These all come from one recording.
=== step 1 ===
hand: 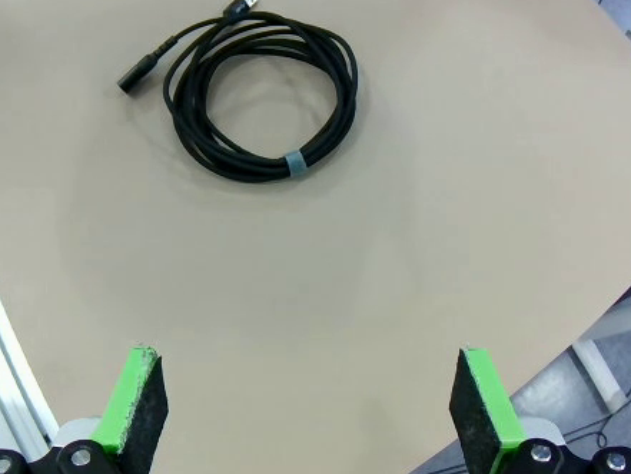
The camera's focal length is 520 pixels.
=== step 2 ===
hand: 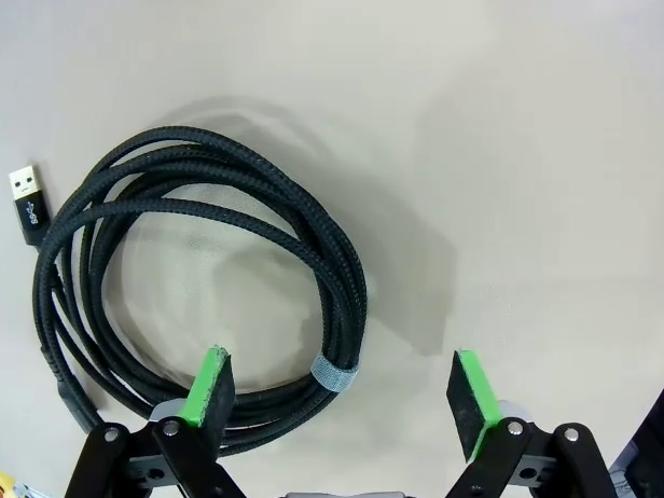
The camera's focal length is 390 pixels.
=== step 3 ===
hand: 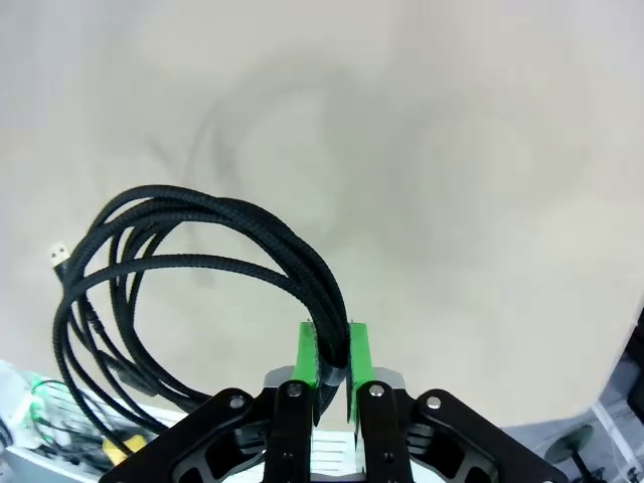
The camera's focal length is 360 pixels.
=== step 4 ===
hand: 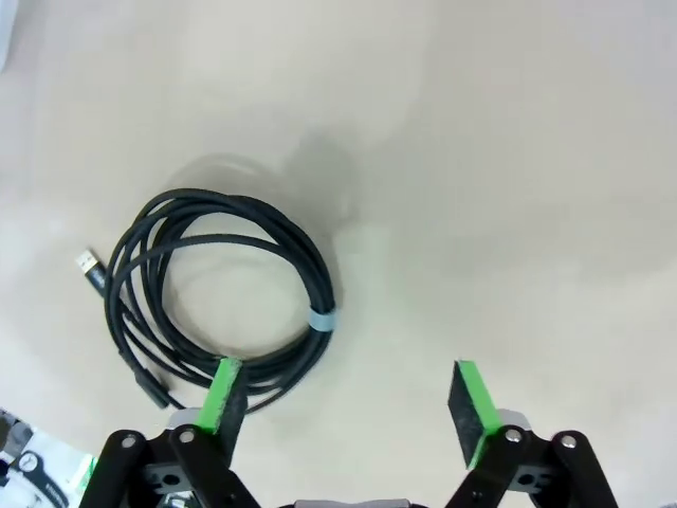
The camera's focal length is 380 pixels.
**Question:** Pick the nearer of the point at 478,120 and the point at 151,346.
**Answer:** The point at 478,120

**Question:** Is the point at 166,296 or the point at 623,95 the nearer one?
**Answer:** The point at 623,95

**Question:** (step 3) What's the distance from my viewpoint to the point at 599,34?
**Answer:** 0.200 m

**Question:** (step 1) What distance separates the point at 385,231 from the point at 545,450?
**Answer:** 0.259 m

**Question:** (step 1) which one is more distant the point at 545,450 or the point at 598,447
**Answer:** The point at 598,447

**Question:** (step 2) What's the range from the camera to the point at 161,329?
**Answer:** 0.158 m

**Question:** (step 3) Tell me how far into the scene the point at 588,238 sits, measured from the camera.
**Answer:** 0.268 m

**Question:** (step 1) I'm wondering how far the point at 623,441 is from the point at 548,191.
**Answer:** 1.188 m

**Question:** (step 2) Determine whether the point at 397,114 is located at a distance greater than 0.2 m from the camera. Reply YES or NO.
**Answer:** NO

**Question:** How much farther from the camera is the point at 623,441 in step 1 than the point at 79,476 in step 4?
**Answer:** 0.687 m

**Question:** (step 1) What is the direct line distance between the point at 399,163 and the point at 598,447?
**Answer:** 1.216 m

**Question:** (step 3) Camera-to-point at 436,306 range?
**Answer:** 0.293 m

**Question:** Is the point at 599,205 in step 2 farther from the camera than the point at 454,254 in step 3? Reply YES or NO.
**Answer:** NO

